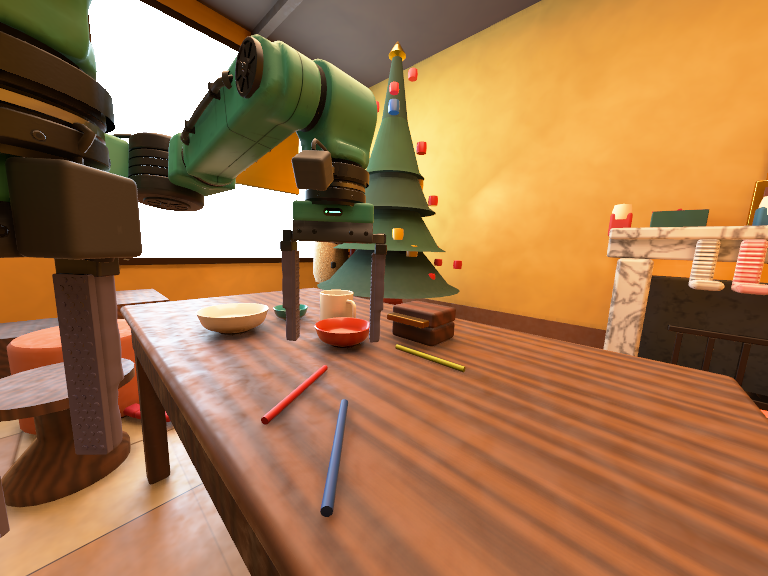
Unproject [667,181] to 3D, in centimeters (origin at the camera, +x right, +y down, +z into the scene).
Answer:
(241.5, -90.7, 233.5)

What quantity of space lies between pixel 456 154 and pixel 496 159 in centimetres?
55.1

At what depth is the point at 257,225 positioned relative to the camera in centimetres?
371.7

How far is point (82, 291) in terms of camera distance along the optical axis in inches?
5.45

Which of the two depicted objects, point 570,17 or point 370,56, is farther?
point 370,56

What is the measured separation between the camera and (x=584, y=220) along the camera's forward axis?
2735 mm

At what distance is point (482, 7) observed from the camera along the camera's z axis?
9.607 feet

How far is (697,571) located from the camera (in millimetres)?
220

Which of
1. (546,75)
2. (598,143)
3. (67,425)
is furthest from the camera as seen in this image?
(546,75)

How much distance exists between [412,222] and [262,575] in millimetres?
2585

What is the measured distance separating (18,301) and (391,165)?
3460mm

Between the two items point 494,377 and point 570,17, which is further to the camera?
point 570,17

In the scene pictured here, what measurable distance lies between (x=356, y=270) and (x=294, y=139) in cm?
250.4

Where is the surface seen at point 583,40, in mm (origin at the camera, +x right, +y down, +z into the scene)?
(1912, -2372, 2626)

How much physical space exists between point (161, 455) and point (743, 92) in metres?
4.257

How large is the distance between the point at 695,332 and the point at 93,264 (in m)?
2.749

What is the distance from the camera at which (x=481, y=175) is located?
337.8 cm

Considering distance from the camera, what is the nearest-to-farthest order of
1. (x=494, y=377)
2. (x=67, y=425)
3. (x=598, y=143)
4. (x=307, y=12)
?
1. (x=494, y=377)
2. (x=67, y=425)
3. (x=598, y=143)
4. (x=307, y=12)

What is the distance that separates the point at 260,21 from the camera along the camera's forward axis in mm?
3214

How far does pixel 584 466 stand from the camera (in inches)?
12.82

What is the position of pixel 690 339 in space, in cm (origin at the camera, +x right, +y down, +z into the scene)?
(234.5, 39.4, 209.7)

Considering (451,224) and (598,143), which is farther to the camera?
(451,224)

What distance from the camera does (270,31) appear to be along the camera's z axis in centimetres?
323.6
